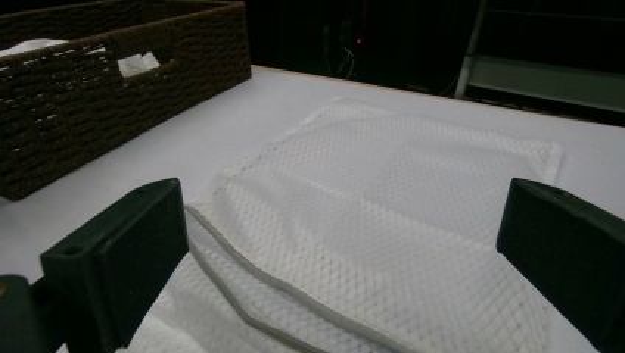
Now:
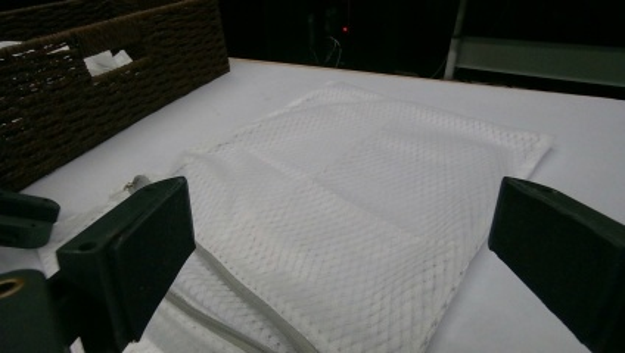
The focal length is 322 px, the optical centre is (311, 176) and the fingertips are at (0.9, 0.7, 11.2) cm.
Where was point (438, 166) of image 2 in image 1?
[475, 177]
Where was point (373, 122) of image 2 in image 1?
[394, 138]
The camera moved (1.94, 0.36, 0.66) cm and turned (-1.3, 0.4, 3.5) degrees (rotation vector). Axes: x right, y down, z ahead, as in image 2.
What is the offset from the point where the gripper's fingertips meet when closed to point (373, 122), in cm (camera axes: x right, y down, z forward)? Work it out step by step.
Same point in image 1: (394, 138)
Lens distortion: small
Corrected for the turn = (394, 138) rotated by (1.3, -0.4, -3.5) degrees = (389, 126)
Disparity in x = 389 - 373 = 16 px
Pixels from centre = 389 - 311 = 78 px
Depth = (focal length × move right - pixels from centre × move ahead) / disparity = (322 × 1.94 - 78 × 0.66) / 16 = (624.68 - 51.48) / 16 = 573.2 / 16 = 35.8 cm
Right of the camera = (x - centre x) × depth / focal length = (373 - 311) × 35.8 / 322 = 6.9 cm
Down from the camera = (y - centre y) × depth / focal length = (122 - 176) × 35.8 / 322 = -6.0 cm
Offset = (right, down, depth) - fingertips = (6.9, -6.0, 35.8) - (0.9, 0.7, 11.2) = (6.0, -6.7, 24.6) cm
Between the fingers? no
